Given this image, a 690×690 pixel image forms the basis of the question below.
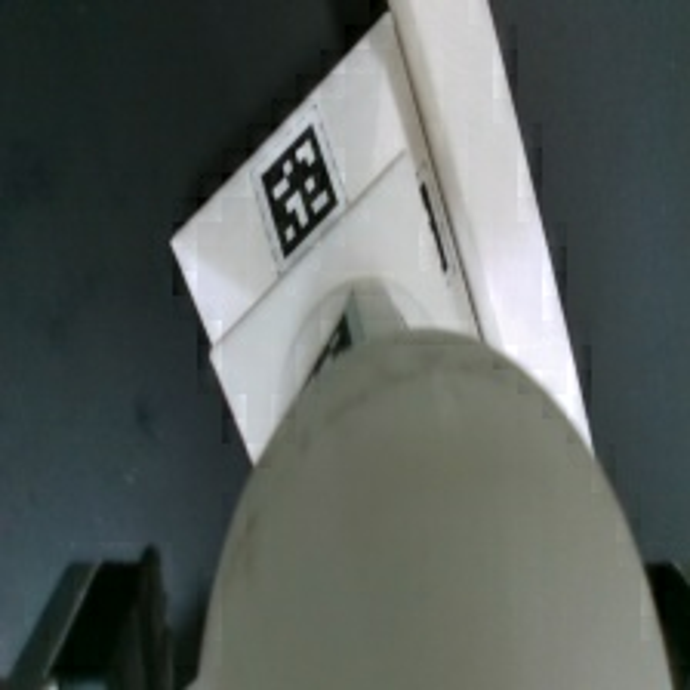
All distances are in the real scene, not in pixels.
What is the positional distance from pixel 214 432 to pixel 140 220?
5.1 cm

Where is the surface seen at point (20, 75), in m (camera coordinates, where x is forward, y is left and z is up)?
(0.159, 0.108, 0.049)

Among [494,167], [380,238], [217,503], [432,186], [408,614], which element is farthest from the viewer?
[217,503]

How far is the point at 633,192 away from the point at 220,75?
15.8 centimetres

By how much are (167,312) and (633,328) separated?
0.602 feet

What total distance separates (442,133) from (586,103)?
0.071 meters

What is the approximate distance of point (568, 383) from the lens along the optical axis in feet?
0.552

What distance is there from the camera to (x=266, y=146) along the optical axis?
0.533 feet

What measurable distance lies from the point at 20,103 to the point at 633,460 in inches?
9.73

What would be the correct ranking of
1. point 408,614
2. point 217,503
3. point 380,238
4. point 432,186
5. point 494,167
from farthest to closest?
point 217,503 > point 432,186 > point 494,167 > point 380,238 > point 408,614

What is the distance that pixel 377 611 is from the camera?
52 millimetres

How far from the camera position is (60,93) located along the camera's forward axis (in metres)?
0.162

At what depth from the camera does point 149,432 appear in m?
0.184

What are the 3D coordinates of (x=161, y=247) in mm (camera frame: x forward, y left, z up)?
(173, 67, 18)

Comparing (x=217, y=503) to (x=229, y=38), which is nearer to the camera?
(x=229, y=38)

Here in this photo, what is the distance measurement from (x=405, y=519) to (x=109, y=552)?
171 mm

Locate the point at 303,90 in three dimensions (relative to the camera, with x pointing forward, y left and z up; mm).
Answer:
(170, 16, 49)

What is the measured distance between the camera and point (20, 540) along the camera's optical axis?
0.605 ft

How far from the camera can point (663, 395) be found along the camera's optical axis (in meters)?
0.207

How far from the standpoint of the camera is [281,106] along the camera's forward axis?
170 mm

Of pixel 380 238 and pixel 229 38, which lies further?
pixel 229 38

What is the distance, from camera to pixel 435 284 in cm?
12.1

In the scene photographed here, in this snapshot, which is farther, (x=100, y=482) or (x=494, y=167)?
(x=100, y=482)
